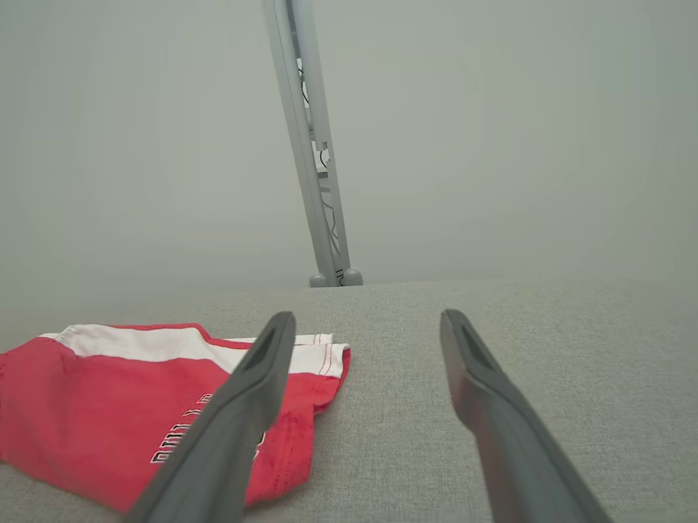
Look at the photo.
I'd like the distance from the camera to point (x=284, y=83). 63.9 cm
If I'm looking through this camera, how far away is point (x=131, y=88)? 66.8 cm
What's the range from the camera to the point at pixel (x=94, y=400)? 25.3 cm
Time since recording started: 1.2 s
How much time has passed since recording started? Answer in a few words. 1.2 s
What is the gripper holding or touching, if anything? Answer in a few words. Nothing between its fingers
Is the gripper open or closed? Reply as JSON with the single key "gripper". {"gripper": "open"}
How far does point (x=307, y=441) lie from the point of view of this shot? 20.1 cm
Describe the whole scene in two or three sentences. A red and white piece of fabric with lettering on it lies on a grey, textured surface at the left. Two dark grey gripper fingers reach in from the bottom of the view. Behind the surface, a grey metal post with wires running along it stands against a plain pale wall.
